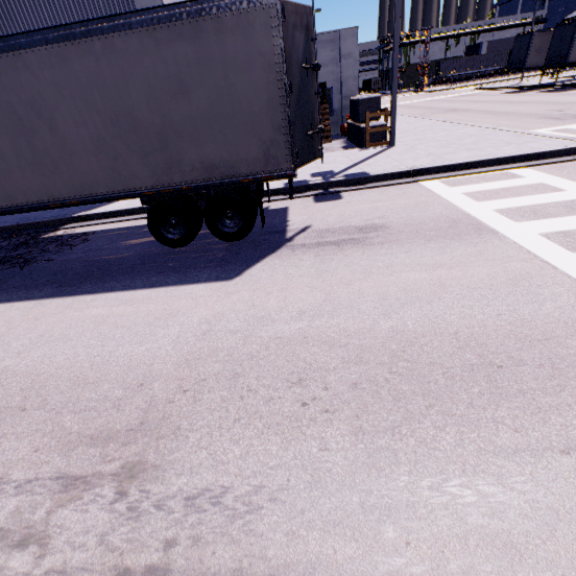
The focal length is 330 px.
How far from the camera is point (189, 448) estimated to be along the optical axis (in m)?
2.89

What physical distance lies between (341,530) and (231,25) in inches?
269

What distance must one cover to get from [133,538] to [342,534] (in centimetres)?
148

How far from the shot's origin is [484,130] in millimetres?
14131

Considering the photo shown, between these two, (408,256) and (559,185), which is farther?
(559,185)

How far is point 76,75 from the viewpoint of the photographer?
5846mm

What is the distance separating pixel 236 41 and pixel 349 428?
19.9 ft

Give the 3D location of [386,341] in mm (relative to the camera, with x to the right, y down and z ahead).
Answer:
(1122, 625, 3839)

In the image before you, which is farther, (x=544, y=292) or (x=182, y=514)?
(x=544, y=292)

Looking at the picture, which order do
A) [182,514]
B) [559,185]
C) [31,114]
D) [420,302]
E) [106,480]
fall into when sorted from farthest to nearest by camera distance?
[559,185] → [31,114] → [420,302] → [106,480] → [182,514]

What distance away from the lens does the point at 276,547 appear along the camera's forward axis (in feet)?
7.07

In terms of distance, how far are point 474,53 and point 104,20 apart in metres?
95.0

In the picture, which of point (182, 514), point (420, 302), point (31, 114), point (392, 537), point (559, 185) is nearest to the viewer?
point (392, 537)

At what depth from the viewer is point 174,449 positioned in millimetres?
2894

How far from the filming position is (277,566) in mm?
2064

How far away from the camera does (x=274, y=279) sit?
5524mm

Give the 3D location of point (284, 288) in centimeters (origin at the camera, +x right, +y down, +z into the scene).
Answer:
(-7, 2, 521)

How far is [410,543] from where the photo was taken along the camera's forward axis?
2106mm

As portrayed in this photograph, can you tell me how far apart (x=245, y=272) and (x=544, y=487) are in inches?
183

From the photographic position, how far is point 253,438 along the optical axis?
114 inches

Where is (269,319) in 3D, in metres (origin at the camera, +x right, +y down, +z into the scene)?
(-0.25, 0.44, 4.50)

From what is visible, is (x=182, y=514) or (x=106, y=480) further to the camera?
(x=106, y=480)

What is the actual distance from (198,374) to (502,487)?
2.90 meters
